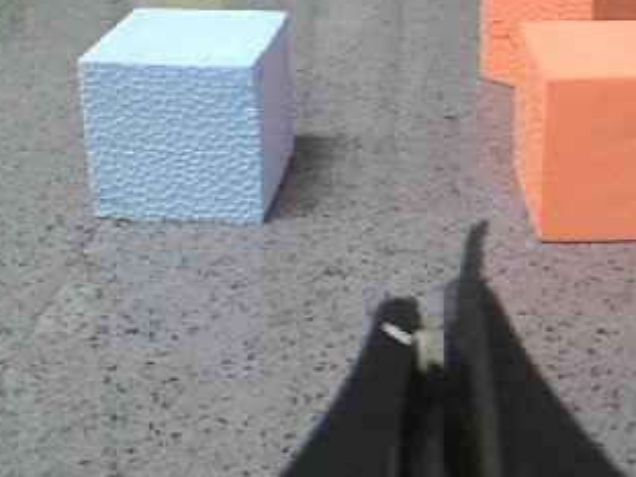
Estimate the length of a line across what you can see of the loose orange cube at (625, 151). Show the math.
True size ≈ 7.9 cm
Edge pixels: (625, 21), (625, 238)
Size in the image = 238 - 21 = 217 px
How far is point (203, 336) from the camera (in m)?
0.292
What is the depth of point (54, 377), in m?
0.274
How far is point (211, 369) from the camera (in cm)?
27.8
